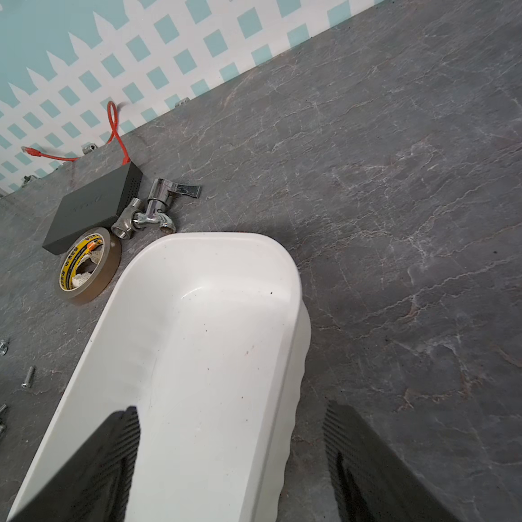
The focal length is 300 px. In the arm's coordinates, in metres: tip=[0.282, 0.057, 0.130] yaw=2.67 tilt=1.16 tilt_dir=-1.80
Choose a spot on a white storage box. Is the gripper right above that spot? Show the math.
White storage box: at (203, 326)
Going straight down, the gripper lands at: (327, 465)
Error right in the picture ≈ -0.092 m
Error up in the picture ≈ 0.100 m
Picture right, in the arm's axes = (cos(yaw), sin(yaw)) = (cos(2.67), sin(2.67)) = (-0.891, 0.454)
Picture up, in the arm's axes = (-sin(yaw), cos(yaw)) = (-0.454, -0.891)
Move = error right * picture right + error up * picture up = -0.092 * (-0.891, 0.454) + 0.100 * (-0.454, -0.891) = (0.037, -0.131) m
Target = tip + move = (0.282, 0.057) + (0.037, -0.131) = (0.319, -0.074) m
Distance to move = sqrt(0.037^2 + (-0.131)^2) = 0.136 m
Lined up (within 0.02 m)? 0.136 >= 0.02, so no
